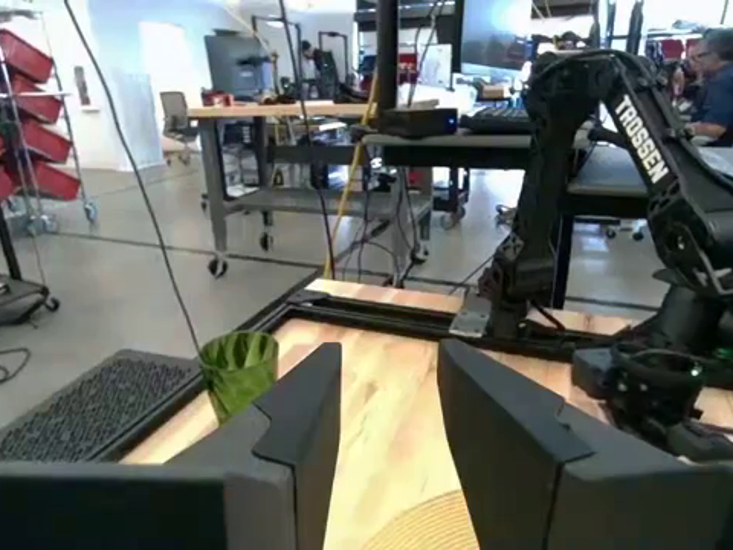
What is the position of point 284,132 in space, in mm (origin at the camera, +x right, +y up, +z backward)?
(-582, 1010, -3493)

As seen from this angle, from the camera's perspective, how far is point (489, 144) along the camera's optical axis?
0.991 metres

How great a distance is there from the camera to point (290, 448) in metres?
0.061

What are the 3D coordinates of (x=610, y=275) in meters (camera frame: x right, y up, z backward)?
(1.492, -0.006, -3.078)

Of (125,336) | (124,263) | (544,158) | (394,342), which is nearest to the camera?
(544,158)

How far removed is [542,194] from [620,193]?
386 mm

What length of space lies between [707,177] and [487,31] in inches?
22.48

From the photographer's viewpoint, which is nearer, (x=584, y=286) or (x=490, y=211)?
(x=584, y=286)

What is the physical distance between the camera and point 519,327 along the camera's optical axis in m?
0.782

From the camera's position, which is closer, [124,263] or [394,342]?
[394,342]

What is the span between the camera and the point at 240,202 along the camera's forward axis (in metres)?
3.380

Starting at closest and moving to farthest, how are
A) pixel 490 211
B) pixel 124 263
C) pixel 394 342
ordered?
1. pixel 394 342
2. pixel 124 263
3. pixel 490 211

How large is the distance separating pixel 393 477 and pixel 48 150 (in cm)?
459.4

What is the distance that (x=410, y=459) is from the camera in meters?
0.545

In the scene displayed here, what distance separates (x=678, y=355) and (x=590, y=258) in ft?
10.501

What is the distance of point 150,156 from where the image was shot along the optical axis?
17.316 feet

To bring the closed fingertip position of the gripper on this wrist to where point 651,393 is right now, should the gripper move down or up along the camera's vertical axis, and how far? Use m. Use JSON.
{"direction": "down", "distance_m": 0.083}

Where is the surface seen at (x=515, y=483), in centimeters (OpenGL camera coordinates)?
(2.1, -3.0, -7.0)

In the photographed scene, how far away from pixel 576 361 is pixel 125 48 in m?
5.742

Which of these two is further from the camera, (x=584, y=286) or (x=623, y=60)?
(x=584, y=286)

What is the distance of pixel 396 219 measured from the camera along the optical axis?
2672 mm

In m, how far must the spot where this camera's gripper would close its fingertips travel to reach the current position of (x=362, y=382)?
0.592

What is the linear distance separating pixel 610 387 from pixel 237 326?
2340 mm

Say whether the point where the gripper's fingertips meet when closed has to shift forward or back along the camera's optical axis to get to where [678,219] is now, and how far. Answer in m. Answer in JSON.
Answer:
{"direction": "forward", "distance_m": 0.326}

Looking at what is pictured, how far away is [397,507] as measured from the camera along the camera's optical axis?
0.481 m

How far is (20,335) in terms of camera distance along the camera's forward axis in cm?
251.6

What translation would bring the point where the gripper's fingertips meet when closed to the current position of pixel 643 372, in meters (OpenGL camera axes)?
(0.228, -0.062, -0.314)
